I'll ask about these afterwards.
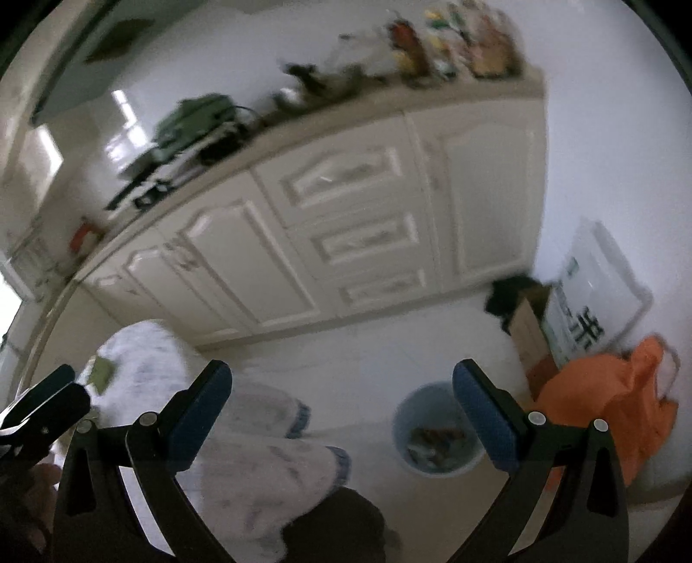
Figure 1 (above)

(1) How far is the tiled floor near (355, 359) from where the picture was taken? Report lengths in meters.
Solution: ~0.983 m
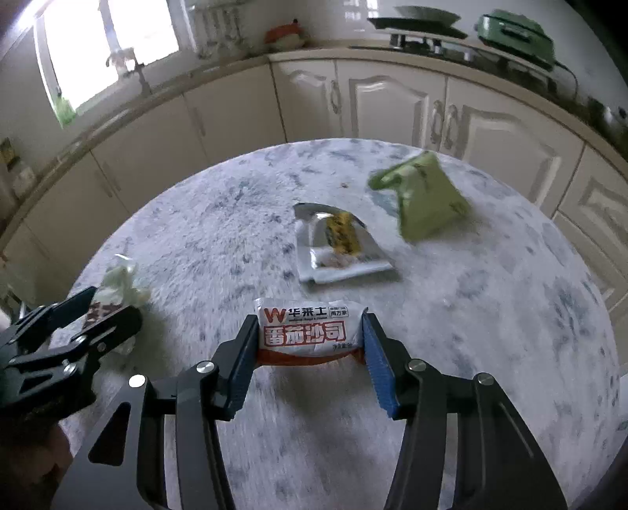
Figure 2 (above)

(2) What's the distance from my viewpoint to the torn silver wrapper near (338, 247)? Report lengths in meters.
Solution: ~0.146 m
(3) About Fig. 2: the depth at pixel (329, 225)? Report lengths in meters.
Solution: ~0.152 m
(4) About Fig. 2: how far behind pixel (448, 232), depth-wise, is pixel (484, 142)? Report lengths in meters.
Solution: ~0.290 m
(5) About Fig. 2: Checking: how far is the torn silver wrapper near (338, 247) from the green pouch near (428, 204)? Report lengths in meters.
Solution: ~0.073 m
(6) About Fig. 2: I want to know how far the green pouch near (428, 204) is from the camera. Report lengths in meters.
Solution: ~0.151 m
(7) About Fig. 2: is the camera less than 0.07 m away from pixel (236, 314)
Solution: Nope
